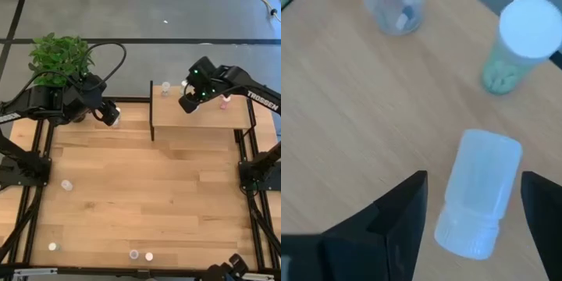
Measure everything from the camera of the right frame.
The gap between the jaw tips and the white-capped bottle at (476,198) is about 1.9 cm.
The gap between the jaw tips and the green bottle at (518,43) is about 6.0 cm.
